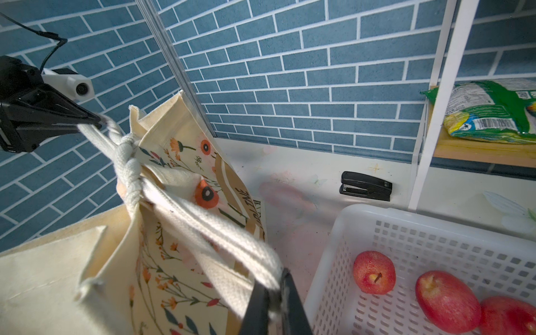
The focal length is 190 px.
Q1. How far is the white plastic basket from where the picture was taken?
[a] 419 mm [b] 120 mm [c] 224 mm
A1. c

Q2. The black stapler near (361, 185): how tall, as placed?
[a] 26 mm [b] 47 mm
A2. b

